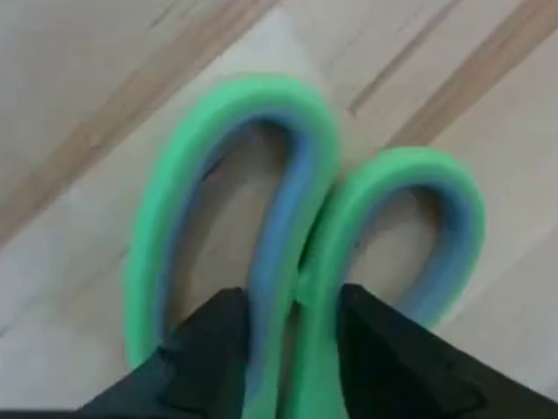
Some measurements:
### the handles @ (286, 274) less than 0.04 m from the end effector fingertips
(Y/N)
Y

